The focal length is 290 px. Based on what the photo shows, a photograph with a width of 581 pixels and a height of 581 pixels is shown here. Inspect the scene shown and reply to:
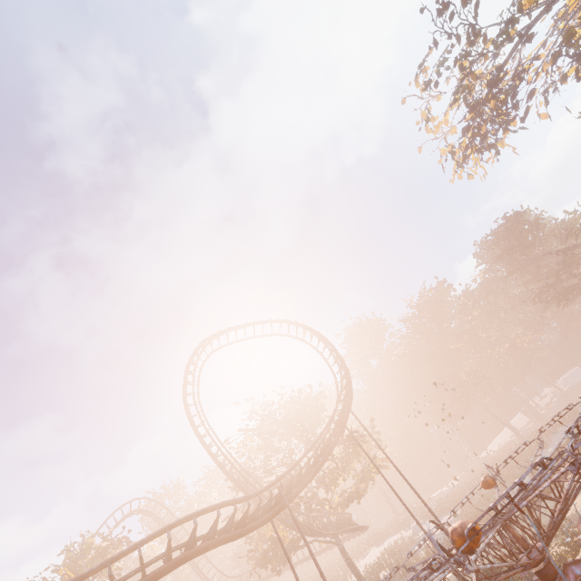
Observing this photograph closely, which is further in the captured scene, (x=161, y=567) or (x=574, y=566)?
(x=161, y=567)

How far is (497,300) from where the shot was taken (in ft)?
235

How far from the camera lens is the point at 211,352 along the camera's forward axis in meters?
26.7

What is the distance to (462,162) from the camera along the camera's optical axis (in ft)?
88.9

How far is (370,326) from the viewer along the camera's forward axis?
74.8 metres

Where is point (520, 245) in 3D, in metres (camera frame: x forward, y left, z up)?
(51.28, -40.62, 7.93)

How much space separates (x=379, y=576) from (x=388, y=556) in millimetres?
4696

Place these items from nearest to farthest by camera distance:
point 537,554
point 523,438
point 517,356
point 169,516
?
point 537,554 → point 523,438 → point 169,516 → point 517,356

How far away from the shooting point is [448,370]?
6419 cm

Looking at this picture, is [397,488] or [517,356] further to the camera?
[517,356]

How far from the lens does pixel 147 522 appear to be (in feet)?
201

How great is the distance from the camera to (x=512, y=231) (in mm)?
53688

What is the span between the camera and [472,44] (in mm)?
19578

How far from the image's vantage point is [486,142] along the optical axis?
26141mm

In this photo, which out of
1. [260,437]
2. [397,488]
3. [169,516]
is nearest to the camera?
[260,437]

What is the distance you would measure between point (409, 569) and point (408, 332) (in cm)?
6518

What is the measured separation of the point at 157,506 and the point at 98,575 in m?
43.8

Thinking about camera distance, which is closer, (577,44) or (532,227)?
(577,44)

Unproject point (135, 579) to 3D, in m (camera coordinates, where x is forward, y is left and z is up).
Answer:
(47.75, 25.44, -47.53)

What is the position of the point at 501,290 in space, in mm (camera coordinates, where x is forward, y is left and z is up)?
(76188, -55355, 119)

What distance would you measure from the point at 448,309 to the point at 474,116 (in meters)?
57.8

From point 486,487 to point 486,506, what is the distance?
1220 inches

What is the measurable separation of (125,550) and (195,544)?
3.70 metres
